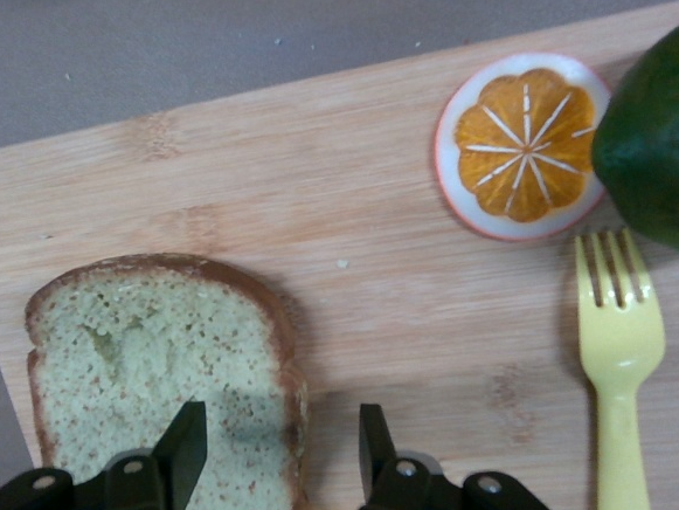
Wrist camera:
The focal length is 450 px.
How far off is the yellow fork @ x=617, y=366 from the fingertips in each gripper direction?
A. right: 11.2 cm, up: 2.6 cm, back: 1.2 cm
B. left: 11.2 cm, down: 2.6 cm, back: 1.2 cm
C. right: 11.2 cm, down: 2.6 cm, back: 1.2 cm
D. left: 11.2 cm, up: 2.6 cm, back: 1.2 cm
A
